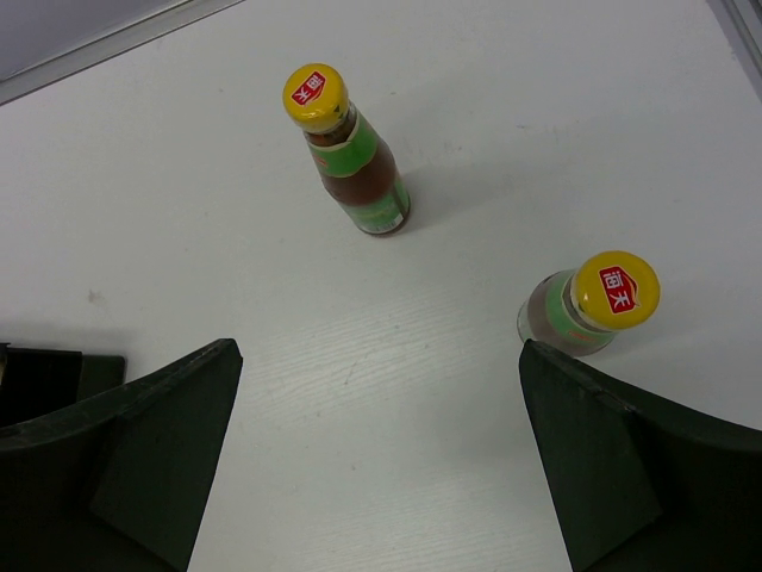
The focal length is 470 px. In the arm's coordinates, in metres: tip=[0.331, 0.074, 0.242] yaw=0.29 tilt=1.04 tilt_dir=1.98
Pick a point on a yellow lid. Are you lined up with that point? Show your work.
Yellow lid: pixel (617, 288)
Spot straight below the gripper: (439, 360)
Gap right in the image ≈ 0.088 m
Gap up in the image ≈ 0.026 m
Image right, in the arm's axes = (cos(yaw), sin(yaw)) = (cos(0.29), sin(0.29)) = (0.958, 0.286)
Image up, in the arm's axes = (-sin(yaw), cos(yaw)) = (-0.286, 0.958)
Move = gap right · image right + gap up · image up = 0.088 · (0.958, 0.286) + 0.026 · (-0.286, 0.958) = (0.077, 0.050) m
New position = tip + move = (0.331, 0.074) + (0.077, 0.050) = (0.408, 0.124) m
Length of the move = √(0.077² + 0.050²) = 0.092 m
Lined up (within 0.02 m)? 0.092 ≥ 0.02, so no
